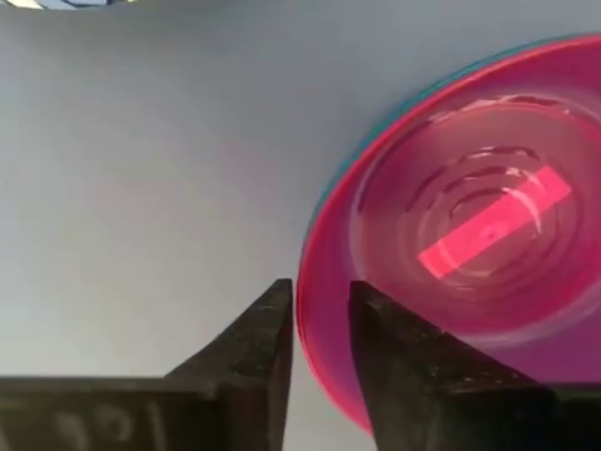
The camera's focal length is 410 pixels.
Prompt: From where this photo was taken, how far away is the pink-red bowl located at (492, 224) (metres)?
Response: 0.142 meters.

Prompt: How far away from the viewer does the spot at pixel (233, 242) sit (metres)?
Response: 0.150 meters.

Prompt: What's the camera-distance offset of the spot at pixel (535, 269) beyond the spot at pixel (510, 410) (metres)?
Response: 0.107 meters.

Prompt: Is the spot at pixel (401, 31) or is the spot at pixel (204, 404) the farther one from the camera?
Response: The spot at pixel (401, 31).

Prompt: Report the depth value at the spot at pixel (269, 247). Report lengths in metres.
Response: 0.149 meters.

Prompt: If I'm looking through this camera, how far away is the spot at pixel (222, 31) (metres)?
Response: 0.120 meters.

